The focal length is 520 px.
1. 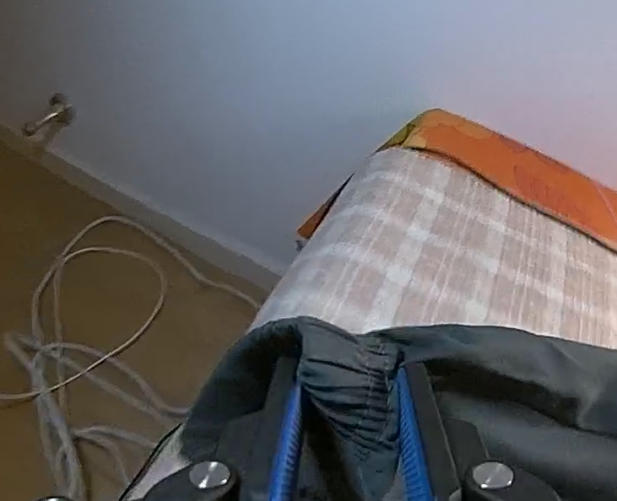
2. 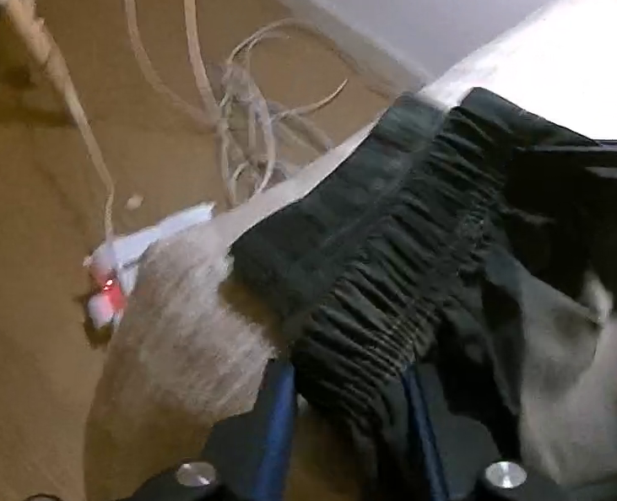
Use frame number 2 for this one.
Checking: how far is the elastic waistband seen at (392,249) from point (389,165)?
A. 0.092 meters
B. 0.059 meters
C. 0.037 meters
C.
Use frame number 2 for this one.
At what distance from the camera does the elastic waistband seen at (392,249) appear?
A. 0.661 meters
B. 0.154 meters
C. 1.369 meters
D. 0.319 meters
B.
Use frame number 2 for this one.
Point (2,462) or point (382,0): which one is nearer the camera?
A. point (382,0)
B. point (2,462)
B.
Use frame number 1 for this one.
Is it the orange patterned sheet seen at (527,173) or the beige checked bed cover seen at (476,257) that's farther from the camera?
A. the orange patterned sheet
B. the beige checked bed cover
A.
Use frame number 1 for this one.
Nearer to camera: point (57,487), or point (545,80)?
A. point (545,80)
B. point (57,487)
A.
